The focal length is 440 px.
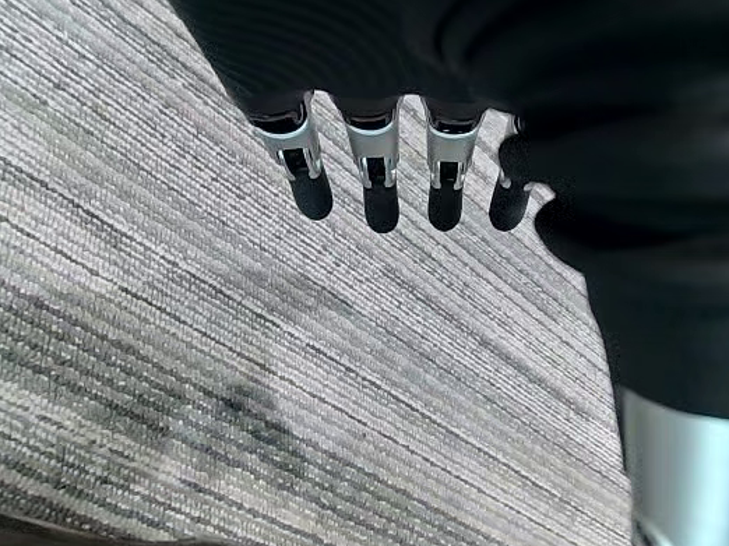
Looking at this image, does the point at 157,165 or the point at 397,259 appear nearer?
the point at 157,165

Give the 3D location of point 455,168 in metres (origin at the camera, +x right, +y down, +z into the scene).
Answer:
(0.034, -0.039, 0.164)

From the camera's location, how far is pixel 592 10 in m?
0.046

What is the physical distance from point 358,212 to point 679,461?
305 mm

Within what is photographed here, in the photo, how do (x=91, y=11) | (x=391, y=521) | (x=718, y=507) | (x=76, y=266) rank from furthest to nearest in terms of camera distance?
1. (x=91, y=11)
2. (x=391, y=521)
3. (x=76, y=266)
4. (x=718, y=507)

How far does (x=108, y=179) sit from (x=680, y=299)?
29.5cm

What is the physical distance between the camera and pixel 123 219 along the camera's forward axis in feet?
0.885

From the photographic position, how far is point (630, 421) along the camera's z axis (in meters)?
0.066

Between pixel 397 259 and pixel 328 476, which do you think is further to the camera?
pixel 397 259

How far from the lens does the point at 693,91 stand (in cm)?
4.3

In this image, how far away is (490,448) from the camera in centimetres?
32.9

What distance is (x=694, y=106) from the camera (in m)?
0.044

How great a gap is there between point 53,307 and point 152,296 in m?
0.044

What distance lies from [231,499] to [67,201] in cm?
18.6

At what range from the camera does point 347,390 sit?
29.3 cm

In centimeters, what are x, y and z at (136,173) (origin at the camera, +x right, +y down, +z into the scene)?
(-13.5, -5.8, 28.3)

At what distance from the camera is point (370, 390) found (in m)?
0.301

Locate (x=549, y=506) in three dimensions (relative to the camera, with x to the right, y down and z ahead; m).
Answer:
(0.152, 0.193, 0.334)

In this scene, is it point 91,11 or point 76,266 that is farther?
point 91,11

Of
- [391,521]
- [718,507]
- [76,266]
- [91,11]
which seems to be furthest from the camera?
[91,11]

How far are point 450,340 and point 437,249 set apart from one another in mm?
81

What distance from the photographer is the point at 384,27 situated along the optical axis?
0.235ft

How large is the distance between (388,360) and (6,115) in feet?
0.860
